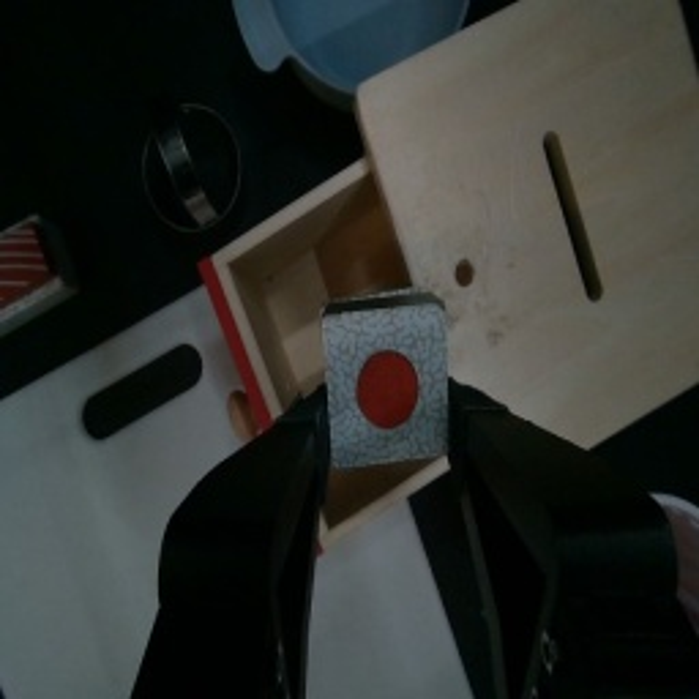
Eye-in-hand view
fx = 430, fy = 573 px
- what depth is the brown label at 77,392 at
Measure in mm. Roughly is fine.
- No brown label visible.
- Where along the depth axis is the spot at pixel 211,386, counting from the camera? Measure in mm. Roughly is fine.
- 288 millimeters.
- I'd like to know the distance between the wooden box at 520,165 and the spot at pixel 577,288. Measure in mm. Roughly is fine.
- 49 millimeters.
- Find the white board and give the pixel.
- 110,533
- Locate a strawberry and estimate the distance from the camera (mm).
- Not in frame.
